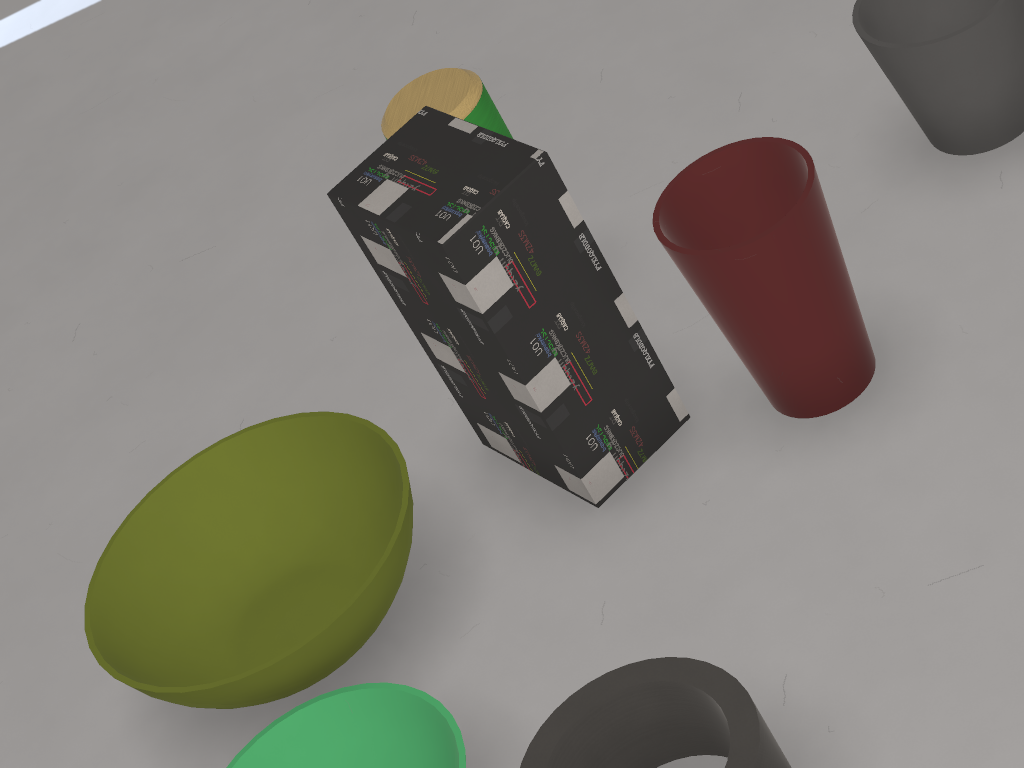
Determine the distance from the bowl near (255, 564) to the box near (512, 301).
21.7 centimetres
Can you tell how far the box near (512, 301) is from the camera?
102.7 centimetres
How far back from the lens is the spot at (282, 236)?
137.3 centimetres
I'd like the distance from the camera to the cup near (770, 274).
101.2 centimetres
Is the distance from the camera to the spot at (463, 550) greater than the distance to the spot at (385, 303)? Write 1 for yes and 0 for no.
0
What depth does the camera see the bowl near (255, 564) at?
115.8 centimetres
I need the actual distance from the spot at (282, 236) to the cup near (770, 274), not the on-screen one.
43.4 centimetres
